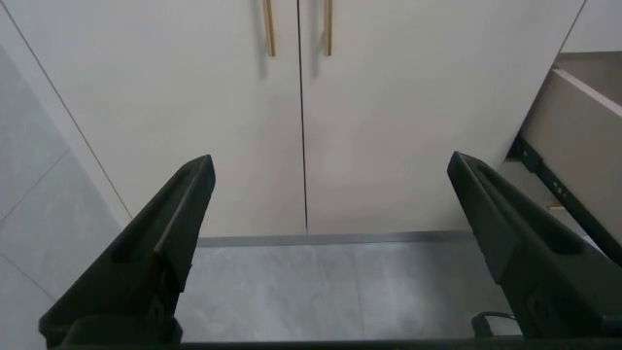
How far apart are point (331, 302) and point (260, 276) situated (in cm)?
20.2

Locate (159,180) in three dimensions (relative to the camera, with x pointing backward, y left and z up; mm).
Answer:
(-654, 302, -2)

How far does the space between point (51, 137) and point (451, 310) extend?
0.93 meters

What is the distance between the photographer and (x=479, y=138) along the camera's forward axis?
2.053ft

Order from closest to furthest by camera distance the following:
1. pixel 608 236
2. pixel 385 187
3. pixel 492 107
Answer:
1. pixel 608 236
2. pixel 492 107
3. pixel 385 187

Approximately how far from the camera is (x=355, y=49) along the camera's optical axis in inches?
19.51

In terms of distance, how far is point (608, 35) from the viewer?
1.632ft

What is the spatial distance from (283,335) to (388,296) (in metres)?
0.28

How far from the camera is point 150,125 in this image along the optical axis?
568 mm

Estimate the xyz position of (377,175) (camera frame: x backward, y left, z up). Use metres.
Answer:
(-0.684, -0.150, 0.008)

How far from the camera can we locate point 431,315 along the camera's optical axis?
0.78 meters

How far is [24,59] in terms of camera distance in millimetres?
476

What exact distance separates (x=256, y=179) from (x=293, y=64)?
0.26 metres

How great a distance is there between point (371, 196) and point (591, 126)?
0.40 m

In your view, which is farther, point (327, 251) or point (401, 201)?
point (327, 251)

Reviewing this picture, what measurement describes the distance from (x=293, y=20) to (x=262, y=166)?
286 millimetres

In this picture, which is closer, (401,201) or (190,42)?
(190,42)

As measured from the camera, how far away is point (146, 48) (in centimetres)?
47.6

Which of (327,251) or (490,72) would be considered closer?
(490,72)

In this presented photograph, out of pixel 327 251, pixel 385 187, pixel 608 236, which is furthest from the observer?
pixel 327 251

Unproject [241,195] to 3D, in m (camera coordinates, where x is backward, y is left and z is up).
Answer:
(-0.703, 0.145, -0.036)

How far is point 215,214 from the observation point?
0.74m

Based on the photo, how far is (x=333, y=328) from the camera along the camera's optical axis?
2.517 ft
